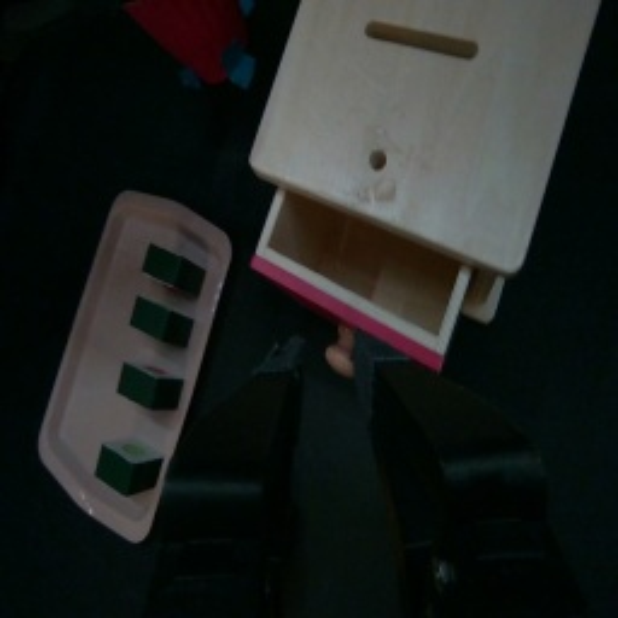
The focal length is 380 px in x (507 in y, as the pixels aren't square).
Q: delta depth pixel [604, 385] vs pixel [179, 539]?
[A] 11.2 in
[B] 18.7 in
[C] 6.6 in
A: [C]
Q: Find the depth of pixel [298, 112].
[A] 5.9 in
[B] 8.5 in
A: [B]
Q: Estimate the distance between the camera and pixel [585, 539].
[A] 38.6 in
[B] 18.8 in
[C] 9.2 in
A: [C]
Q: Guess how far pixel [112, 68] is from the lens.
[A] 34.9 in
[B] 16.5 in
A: [B]
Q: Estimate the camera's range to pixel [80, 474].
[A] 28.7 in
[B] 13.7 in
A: [B]
